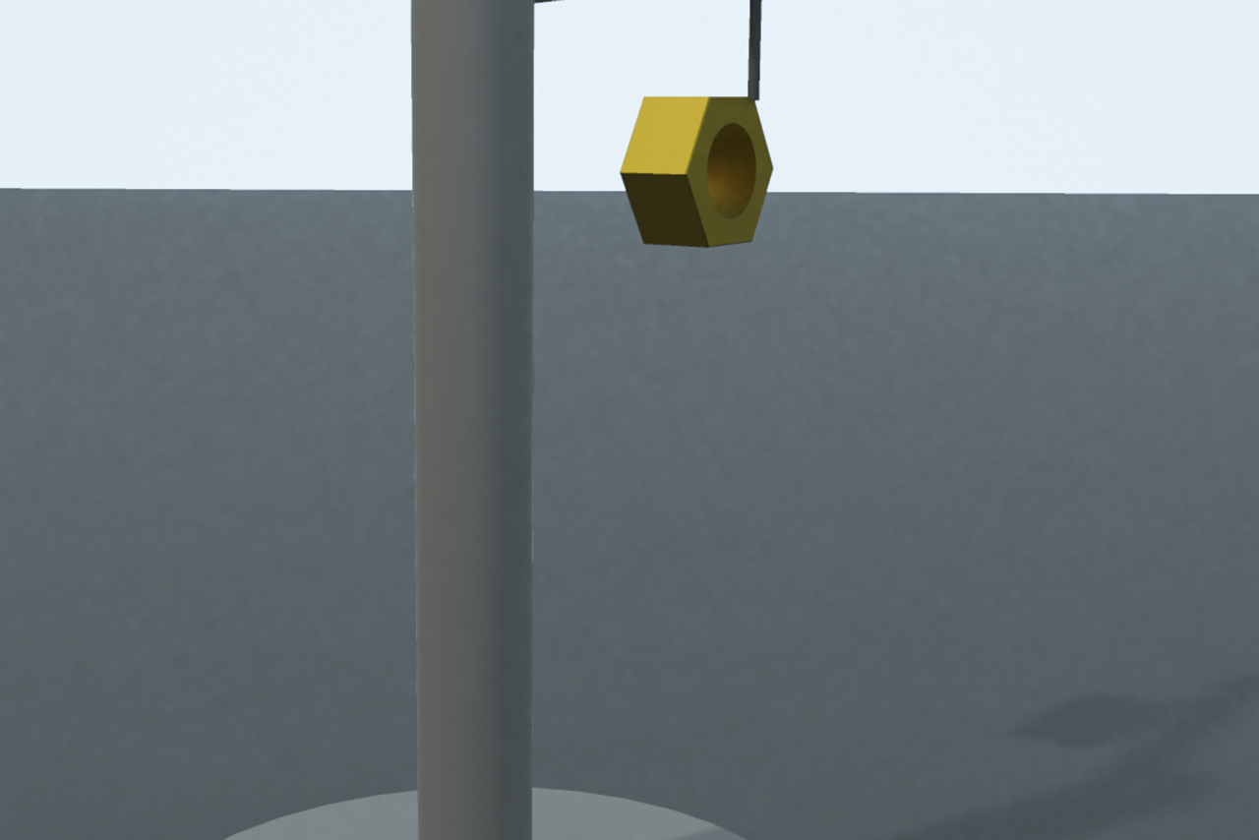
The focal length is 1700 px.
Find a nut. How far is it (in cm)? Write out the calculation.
Position in the image: (680, 170)
Endpoints: (696, 96), (696, 246)
Size in pixels = 246 - 96 = 150 px
True size ≈ 3.2 cm
Distance from the camera = focal length × true size / size in pixels = 1700 × 3.2 / 150 = 36.3 cm
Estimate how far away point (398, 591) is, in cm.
60.5
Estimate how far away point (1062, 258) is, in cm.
228.5
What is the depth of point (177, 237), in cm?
247.7
